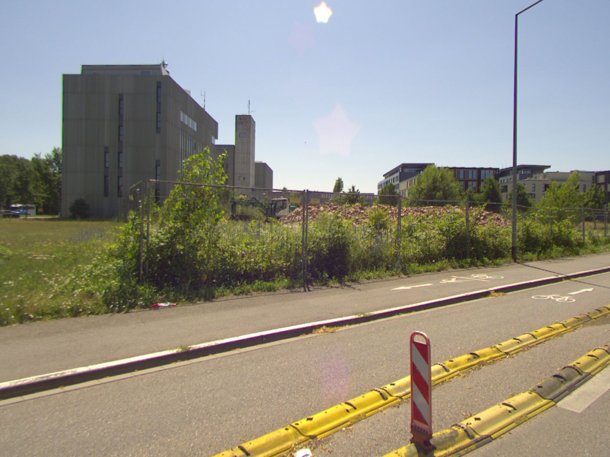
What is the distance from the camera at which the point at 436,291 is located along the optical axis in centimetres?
901

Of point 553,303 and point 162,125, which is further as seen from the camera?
point 162,125

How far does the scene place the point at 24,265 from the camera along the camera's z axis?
33.3ft

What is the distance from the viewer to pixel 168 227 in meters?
7.88

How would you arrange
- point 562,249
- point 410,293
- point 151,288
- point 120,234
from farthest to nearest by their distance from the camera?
point 562,249 > point 410,293 > point 120,234 > point 151,288

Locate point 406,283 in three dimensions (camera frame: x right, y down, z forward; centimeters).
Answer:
(225, 117, 996)

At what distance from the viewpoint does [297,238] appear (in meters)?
9.73

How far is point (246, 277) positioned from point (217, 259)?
87cm

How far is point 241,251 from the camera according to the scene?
914 cm

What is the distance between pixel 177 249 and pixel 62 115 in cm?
7809

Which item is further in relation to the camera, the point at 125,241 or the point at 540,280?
the point at 540,280

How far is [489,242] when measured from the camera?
15594 mm

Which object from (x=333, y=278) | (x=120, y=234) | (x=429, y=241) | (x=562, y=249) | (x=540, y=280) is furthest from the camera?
(x=562, y=249)

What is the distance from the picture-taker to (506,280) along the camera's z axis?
10.8 metres

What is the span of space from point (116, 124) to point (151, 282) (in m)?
74.0

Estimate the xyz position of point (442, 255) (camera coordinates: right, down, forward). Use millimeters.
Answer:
(4143, 794, 13502)

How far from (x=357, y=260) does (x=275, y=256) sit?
9.01 feet

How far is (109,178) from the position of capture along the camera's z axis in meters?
73.7

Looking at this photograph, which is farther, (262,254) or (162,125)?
(162,125)

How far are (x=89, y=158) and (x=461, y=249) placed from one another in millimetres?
73354

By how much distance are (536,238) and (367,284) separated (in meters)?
11.1

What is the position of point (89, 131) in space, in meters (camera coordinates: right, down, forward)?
(-35.88, -15.50, 73.59)

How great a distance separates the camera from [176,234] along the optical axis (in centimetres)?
847
